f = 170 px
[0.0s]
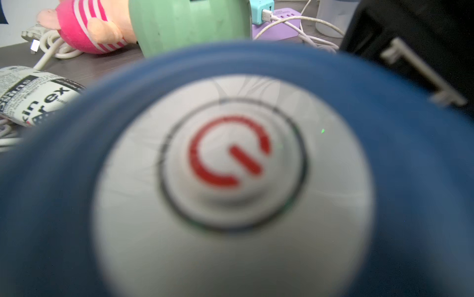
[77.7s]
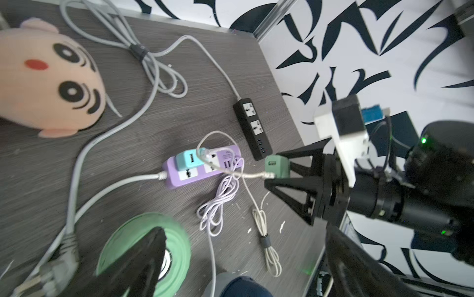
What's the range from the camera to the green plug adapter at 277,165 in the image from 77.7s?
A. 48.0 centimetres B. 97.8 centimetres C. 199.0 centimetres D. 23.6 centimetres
D
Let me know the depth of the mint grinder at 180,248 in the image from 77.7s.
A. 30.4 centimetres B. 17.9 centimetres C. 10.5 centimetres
B
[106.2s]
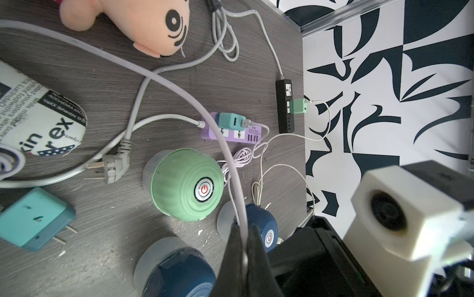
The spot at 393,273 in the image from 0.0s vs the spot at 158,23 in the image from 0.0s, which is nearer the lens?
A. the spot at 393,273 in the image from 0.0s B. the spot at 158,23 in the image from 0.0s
A
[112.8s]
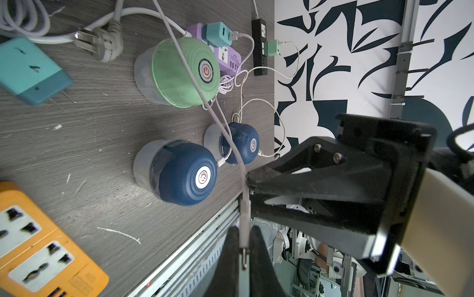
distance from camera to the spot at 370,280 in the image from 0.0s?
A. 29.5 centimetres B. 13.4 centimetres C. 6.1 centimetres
C
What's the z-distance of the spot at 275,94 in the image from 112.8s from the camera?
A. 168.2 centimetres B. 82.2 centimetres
B
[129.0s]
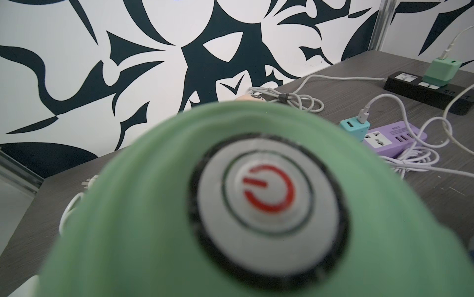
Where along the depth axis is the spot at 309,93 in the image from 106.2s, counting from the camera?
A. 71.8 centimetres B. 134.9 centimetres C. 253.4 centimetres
A
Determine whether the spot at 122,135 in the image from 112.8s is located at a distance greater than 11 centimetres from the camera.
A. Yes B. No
A
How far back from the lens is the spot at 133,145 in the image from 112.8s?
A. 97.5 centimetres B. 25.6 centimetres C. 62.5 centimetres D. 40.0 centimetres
B
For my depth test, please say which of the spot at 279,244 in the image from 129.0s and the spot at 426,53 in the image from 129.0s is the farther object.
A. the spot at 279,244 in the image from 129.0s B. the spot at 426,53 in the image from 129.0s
B
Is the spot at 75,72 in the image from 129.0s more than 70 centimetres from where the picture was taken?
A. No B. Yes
A
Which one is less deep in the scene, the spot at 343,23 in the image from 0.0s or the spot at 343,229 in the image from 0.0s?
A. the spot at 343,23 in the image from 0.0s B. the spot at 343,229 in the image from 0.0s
B
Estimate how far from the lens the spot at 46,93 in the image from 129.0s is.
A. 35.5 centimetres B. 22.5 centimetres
A
